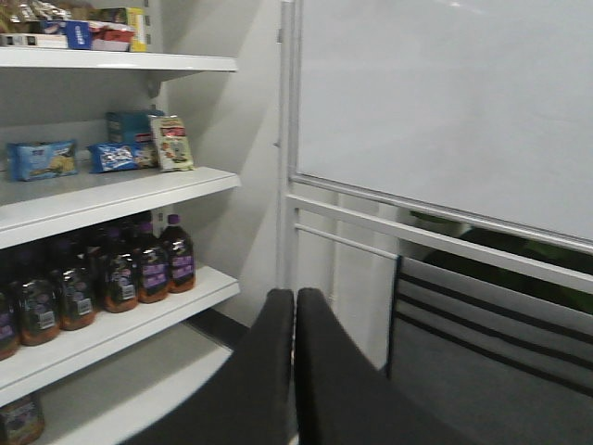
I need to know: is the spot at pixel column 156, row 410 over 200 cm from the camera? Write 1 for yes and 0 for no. 0
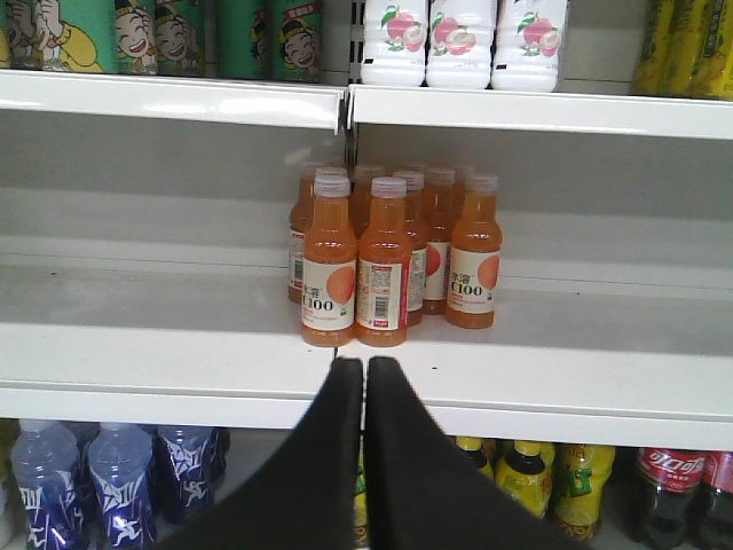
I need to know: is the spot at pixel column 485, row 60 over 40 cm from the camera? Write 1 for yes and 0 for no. 1
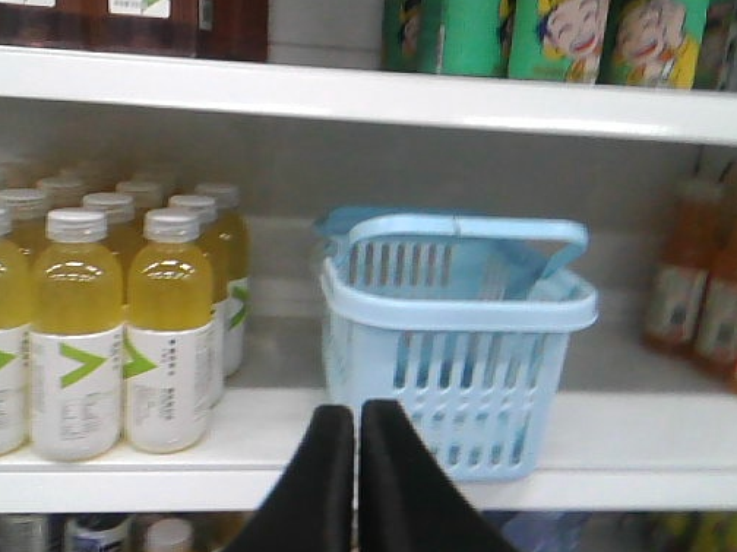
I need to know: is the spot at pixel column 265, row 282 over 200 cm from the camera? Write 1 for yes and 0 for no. 0
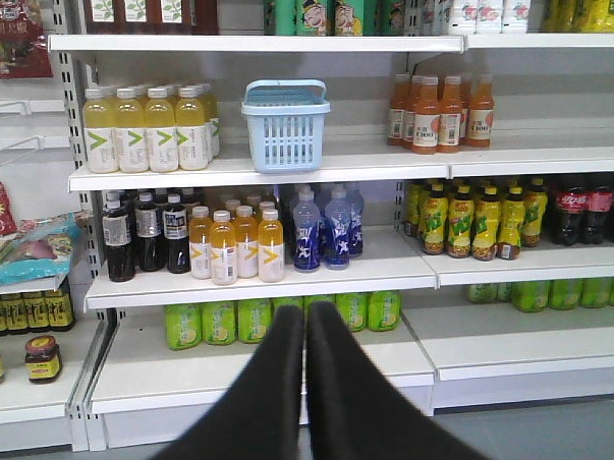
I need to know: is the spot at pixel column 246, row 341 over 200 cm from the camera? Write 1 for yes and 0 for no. 0
